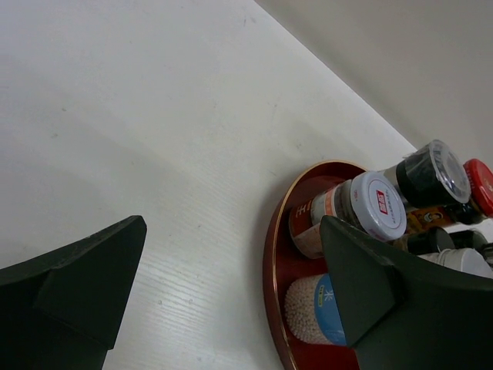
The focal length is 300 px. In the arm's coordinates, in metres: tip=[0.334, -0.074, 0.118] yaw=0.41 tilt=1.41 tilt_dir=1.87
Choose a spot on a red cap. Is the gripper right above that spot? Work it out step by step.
Red cap: at (480, 175)
Spot straight below the gripper: (153, 266)
Gap right in the image ≈ 0.270 m
Gap up in the image ≈ 0.101 m
Image right, in the arm's axes = (cos(yaw), sin(yaw)) = (cos(0.41), sin(0.41)) = (0.917, 0.399)
Image up, in the arm's axes = (-sin(yaw), cos(yaw)) = (-0.399, 0.917)
Move = gap right × image right + gap up × image up = 0.270 × (0.917, 0.399) + 0.101 × (-0.399, 0.917) = (0.207, 0.200) m
Goal = tip + move = (0.334, -0.074) + (0.207, 0.200) = (0.541, 0.126) m
Length of the move = √(0.207² + 0.200²) = 0.288 m
Lined up (within 0.02 m)? 0.288 ≥ 0.02, so no
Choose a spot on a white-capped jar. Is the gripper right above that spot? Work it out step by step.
White-capped jar: at (367, 202)
Spot straight below the gripper: (153, 266)
Gap right in the image ≈ 0.129 m
Gap up in the image ≈ 0.049 m
Image right, in the arm's axes = (cos(yaw), sin(yaw)) = (cos(0.41), sin(0.41)) = (0.917, 0.399)
Image up, in the arm's axes = (-sin(yaw), cos(yaw)) = (-0.399, 0.917)
Move = gap right × image right + gap up × image up = 0.129 × (0.917, 0.399) + 0.049 × (-0.399, 0.917) = (0.099, 0.096) m
Goal = tip + move = (0.334, -0.074) + (0.099, 0.096) = (0.433, 0.022) m
Length of the move = √(0.099² + 0.096²) = 0.138 m
Lined up (within 0.02 m)? 0.138 ≥ 0.02, so no
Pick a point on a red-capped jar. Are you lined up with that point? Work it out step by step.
Red-capped jar: at (473, 212)
Spot straight below the gripper: (153, 266)
Gap right in the image ≈ 0.276 m
Gap up in the image ≈ 0.068 m
Image right, in the arm's axes = (cos(yaw), sin(yaw)) = (cos(0.41), sin(0.41)) = (0.917, 0.399)
Image up, in the arm's axes = (-sin(yaw), cos(yaw)) = (-0.399, 0.917)
Move = gap right × image right + gap up × image up = 0.276 × (0.917, 0.399) + 0.068 × (-0.399, 0.917) = (0.226, 0.172) m
Goal = tip + move = (0.334, -0.074) + (0.226, 0.172) = (0.560, 0.098) m
Length of the move = √(0.226² + 0.172²) = 0.284 m
Lined up (within 0.02 m)? 0.284 ≥ 0.02, so no
